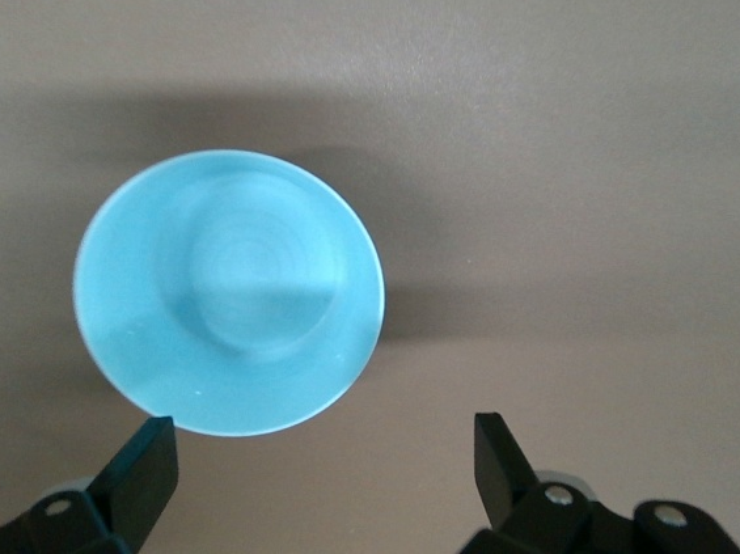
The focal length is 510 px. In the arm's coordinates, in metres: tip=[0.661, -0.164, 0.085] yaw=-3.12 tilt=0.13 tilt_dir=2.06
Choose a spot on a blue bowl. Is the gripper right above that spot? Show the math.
Blue bowl: pixel (228, 292)
Spot straight below the gripper: (324, 334)
Gap right in the picture ≈ -0.046 m
Gap up in the picture ≈ 0.017 m
Picture right, in the arm's axes = (cos(yaw), sin(yaw)) = (cos(-3.12), sin(-3.12)) = (-1.000, -0.022)
Picture up, in the arm's axes = (-sin(yaw), cos(yaw)) = (0.022, -1.000)
Move = gap right × picture right + gap up × picture up = -0.046 × (-1.000, -0.022) + 0.017 × (0.022, -1.000) = (0.046, -0.016) m
Target = tip + move = (0.661, -0.164) + (0.046, -0.016) = (0.707, -0.180) m
Distance to move = √(0.046² + (-0.016)²) = 0.049 m
Lined up (within 0.02 m)? 0.049 ≥ 0.02, so no
